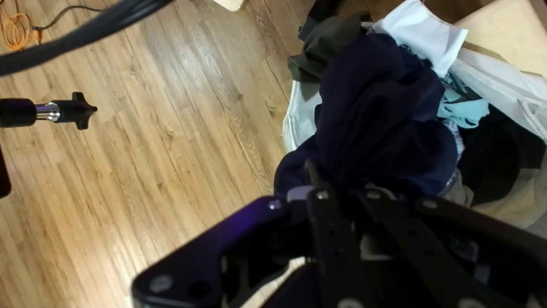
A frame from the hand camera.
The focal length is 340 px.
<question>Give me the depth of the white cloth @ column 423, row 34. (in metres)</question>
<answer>0.468 m</answer>
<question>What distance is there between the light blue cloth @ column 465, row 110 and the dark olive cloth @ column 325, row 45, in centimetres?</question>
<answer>24.4 cm</answer>
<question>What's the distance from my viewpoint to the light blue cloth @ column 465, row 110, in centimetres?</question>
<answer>54.4 cm</answer>
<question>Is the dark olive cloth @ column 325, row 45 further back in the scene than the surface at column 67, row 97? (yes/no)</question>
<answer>No</answer>
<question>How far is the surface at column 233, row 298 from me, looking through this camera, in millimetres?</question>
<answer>104 mm</answer>
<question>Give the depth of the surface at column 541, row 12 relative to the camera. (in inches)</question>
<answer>42.0 in</answer>
